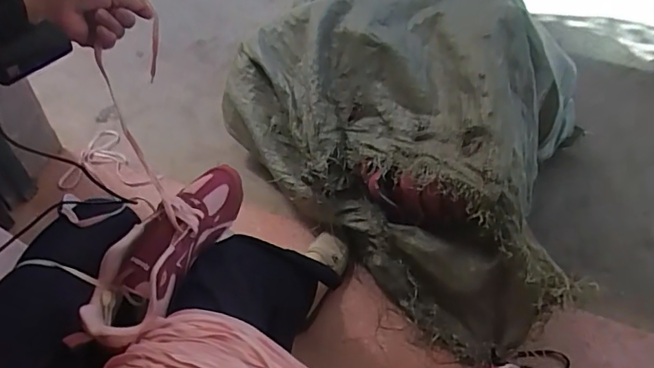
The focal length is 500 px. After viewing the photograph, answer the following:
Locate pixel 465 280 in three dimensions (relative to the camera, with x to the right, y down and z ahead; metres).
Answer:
(0.259, 0.180, 0.937)

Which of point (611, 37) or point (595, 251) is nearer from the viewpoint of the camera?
point (595, 251)

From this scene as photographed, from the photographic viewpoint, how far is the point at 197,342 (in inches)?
19.41

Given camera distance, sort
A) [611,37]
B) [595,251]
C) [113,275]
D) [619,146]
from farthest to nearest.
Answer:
1. [611,37]
2. [619,146]
3. [595,251]
4. [113,275]

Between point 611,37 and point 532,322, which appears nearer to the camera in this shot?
point 532,322

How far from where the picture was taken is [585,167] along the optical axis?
1455 mm

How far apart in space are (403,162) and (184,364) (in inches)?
24.34

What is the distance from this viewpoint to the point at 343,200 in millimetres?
1057

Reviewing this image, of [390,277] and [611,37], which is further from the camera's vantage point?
[611,37]

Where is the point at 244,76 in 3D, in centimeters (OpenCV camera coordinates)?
(-21.4, -28.1, 130.9)

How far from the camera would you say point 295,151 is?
113.0cm

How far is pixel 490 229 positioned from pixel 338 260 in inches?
13.14

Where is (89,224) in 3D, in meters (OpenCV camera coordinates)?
(-0.296, 0.050, 0.628)

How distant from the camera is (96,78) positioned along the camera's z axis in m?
1.80

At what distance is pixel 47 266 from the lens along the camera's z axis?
579 millimetres

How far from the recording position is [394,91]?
1146 millimetres

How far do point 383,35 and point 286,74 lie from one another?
0.26 metres

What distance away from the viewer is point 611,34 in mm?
2335

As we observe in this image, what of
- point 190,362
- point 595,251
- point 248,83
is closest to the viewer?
point 190,362

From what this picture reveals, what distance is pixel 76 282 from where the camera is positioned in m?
0.58

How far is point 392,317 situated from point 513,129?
43.0 centimetres

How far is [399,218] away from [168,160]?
799mm

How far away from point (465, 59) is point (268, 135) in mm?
474
